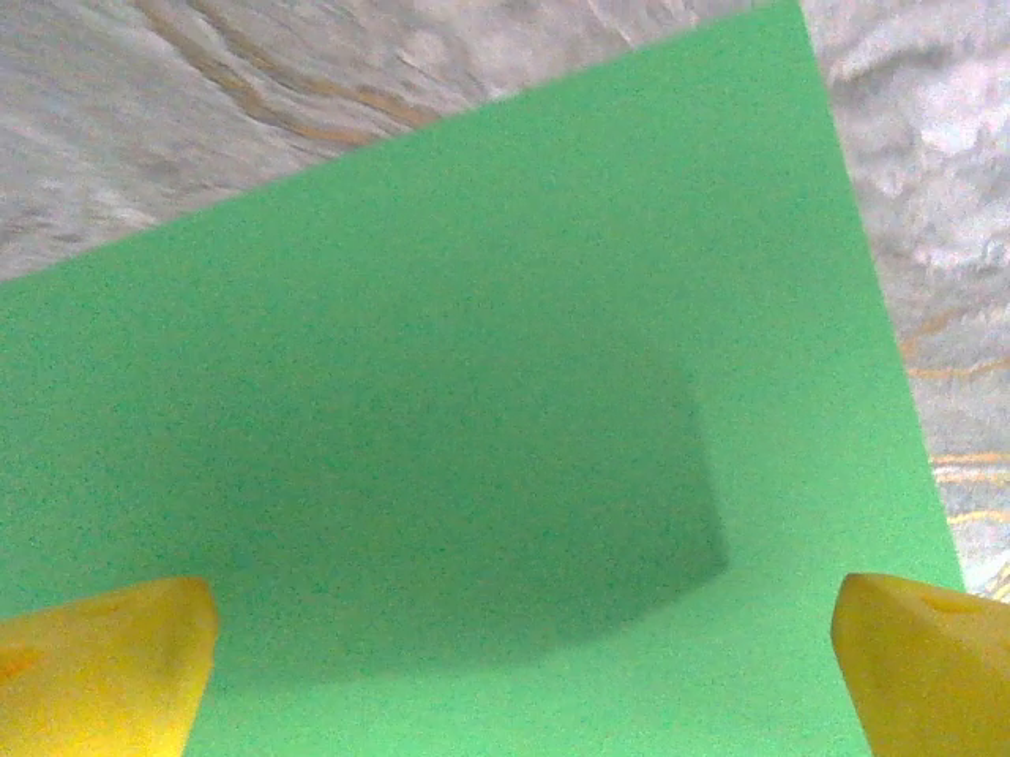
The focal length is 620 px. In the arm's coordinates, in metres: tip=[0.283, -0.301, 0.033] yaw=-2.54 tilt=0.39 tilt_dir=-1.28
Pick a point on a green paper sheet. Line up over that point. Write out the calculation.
Green paper sheet: pixel (513, 410)
Going straight down, the gripper lands at: (509, 570)
Gap right in the picture: about 0.001 m
Gap up in the picture: about 0.028 m
Picture right, in the arm's axes = (cos(yaw), sin(yaw)) = (cos(-2.54), sin(-2.54)) = (-0.824, -0.566)
Picture up, in the arm's axes = (-sin(yaw), cos(yaw)) = (0.566, -0.824)
Move = gap right * picture right + gap up * picture up = 0.001 * (-0.824, -0.566) + 0.028 * (0.566, -0.824) = (0.015, -0.024) m
Target = tip + move = (0.283, -0.301) + (0.015, -0.024) = (0.298, -0.325) m
Length of the move = sqrt(0.015^2 + (-0.024)^2) = 0.028 m
Already lined up (within 0.02 m)? 0.028 >= 0.02, so no
